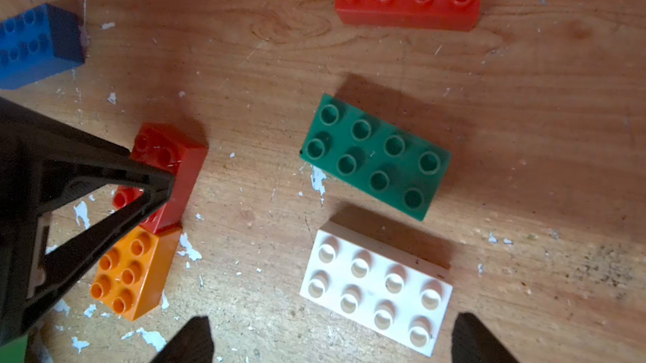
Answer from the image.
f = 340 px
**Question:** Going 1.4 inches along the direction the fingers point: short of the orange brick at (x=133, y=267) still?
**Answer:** Yes.

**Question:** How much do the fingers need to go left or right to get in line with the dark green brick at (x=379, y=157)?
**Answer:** Right 0.7 inches.

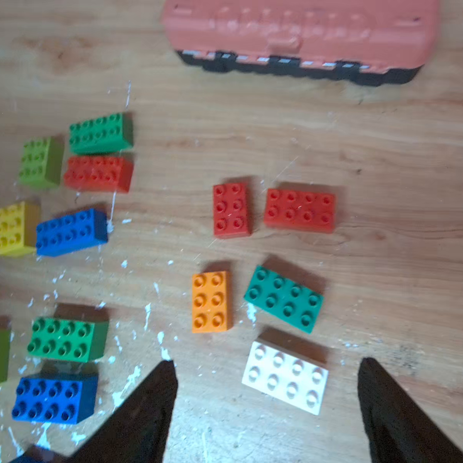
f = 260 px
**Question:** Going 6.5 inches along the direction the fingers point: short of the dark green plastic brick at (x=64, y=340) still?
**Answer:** No.

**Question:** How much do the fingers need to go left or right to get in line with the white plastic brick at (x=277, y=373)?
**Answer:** Right 0.2 inches.

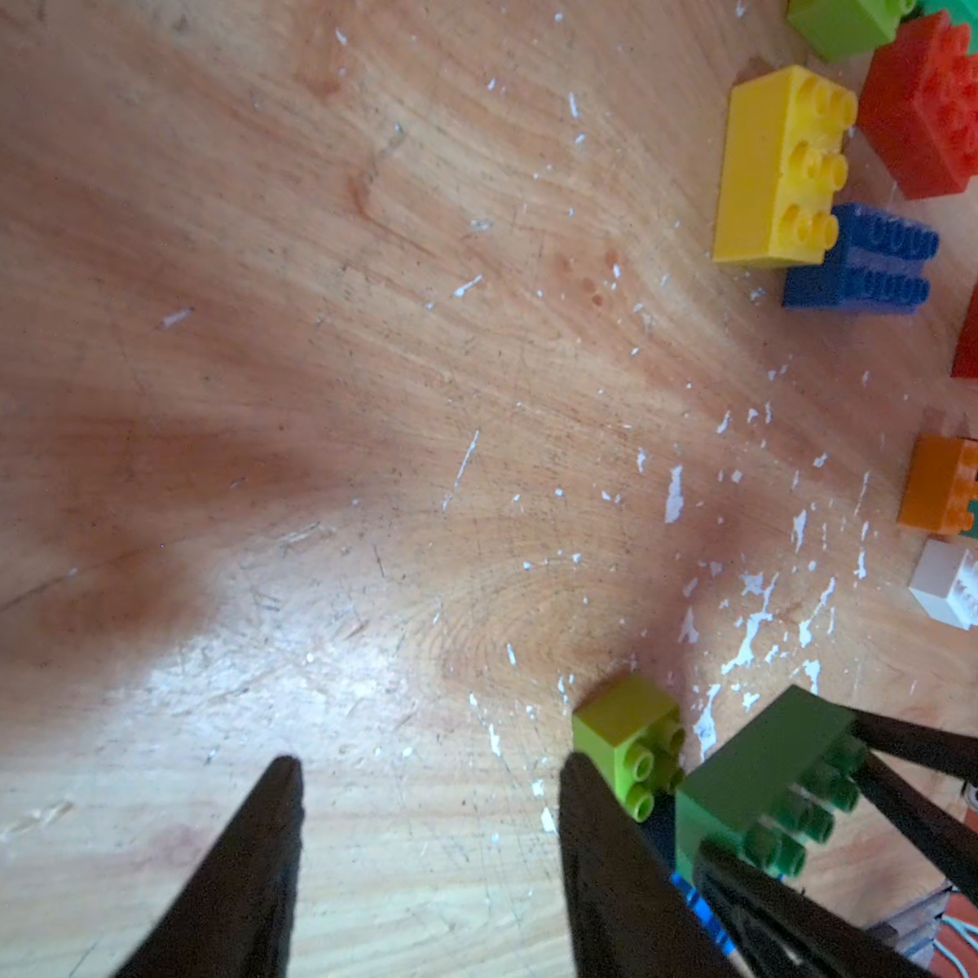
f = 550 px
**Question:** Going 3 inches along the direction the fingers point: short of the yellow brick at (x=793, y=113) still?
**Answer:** Yes.

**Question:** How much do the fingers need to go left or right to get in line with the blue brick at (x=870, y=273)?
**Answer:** Right 6.1 inches.

